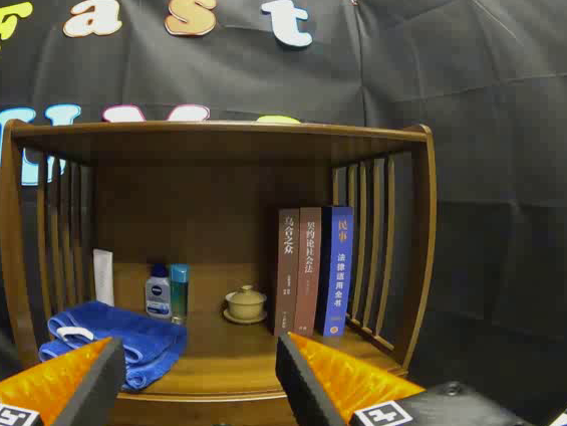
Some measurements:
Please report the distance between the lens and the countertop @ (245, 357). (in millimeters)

About 479 mm

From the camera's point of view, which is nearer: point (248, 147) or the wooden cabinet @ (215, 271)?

Point (248, 147)

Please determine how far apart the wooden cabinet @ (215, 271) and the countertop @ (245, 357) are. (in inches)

About 10.0 in

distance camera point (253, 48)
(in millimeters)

About 1089 mm

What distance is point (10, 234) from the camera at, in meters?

About 0.291 m

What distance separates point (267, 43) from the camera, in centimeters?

About 110.7 cm

